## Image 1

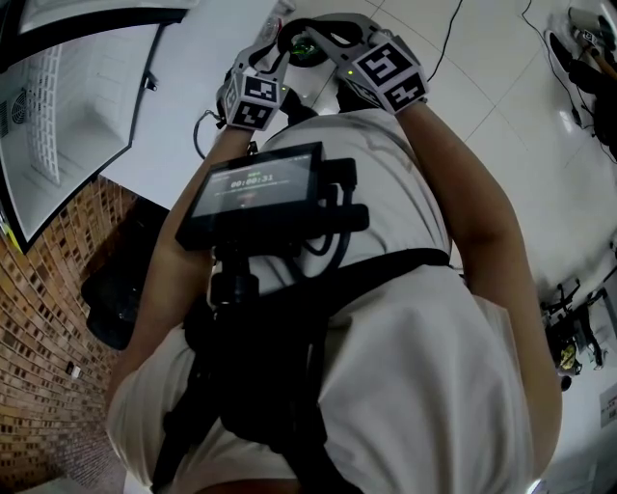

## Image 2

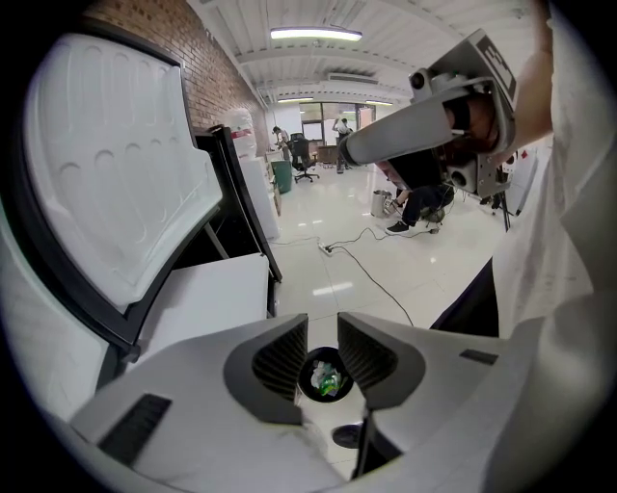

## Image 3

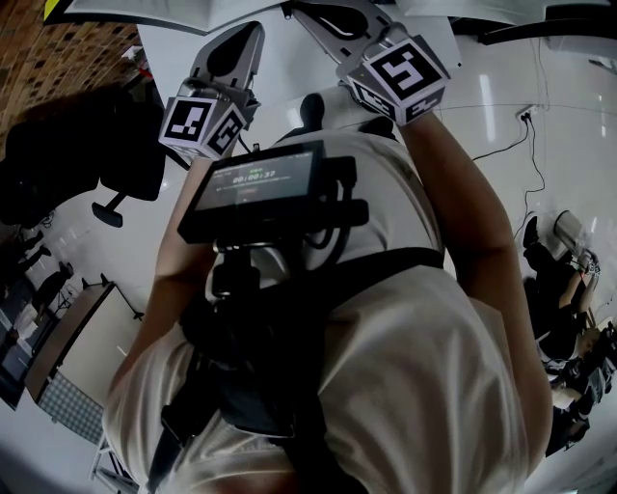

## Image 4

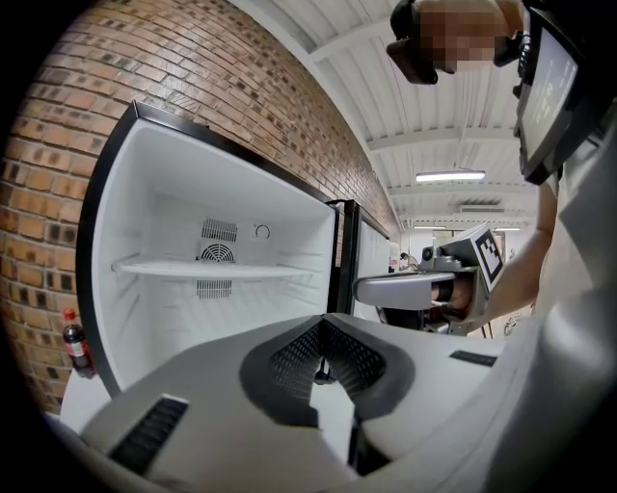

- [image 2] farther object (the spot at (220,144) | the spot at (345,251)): spot at (345,251)
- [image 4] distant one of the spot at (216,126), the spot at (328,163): spot at (328,163)
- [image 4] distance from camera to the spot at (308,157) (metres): 0.803
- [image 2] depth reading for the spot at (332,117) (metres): 3.301
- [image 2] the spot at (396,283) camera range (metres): 0.988
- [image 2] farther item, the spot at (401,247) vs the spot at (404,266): spot at (401,247)
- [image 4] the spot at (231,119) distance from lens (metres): 0.415
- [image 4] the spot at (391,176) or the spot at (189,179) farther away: spot at (391,176)
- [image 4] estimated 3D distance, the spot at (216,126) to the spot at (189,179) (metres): 0.405
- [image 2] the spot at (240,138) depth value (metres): 0.973
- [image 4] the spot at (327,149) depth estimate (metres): 0.962
